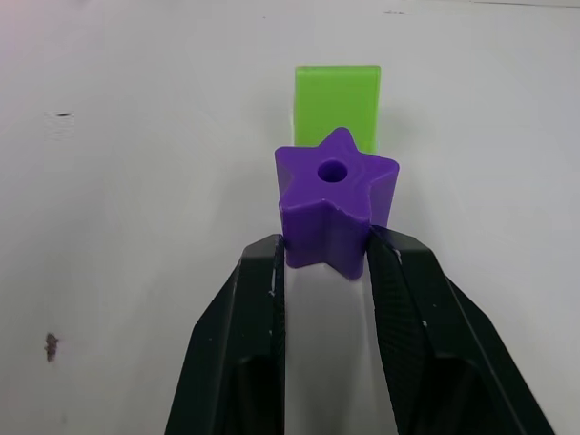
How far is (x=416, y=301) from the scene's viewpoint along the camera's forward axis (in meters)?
0.07

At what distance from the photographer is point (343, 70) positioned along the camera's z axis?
0.12 metres

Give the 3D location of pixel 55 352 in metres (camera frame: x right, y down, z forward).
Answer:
(-0.069, 0.040, 0.109)

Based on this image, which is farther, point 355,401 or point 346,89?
point 346,89

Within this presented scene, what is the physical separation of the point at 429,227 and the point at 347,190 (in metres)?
0.05

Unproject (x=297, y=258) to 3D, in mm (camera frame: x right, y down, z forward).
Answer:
(2, 12, 108)

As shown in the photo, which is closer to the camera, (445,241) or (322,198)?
(322,198)

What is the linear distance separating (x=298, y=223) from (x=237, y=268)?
2.5 centimetres

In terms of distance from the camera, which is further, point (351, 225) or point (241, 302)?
point (351, 225)

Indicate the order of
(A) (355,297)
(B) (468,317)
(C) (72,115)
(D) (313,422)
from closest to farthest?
(B) (468,317) < (D) (313,422) < (A) (355,297) < (C) (72,115)

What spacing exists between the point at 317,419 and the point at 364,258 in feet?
0.15

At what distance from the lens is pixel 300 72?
0.412 feet

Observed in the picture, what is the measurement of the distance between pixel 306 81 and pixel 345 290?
70mm

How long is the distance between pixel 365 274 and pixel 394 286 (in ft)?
0.12

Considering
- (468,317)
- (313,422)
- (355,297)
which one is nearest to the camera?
(468,317)

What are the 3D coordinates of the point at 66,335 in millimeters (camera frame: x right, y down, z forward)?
(-68, 36, 112)

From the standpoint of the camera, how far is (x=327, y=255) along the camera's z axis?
0.11 metres

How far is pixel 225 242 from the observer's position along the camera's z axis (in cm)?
12.7

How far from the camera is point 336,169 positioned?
4.03 inches

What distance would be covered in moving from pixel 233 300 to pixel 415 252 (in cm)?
3.6

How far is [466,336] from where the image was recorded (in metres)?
0.06

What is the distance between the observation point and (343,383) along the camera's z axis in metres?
0.09

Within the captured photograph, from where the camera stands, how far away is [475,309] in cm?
6.6
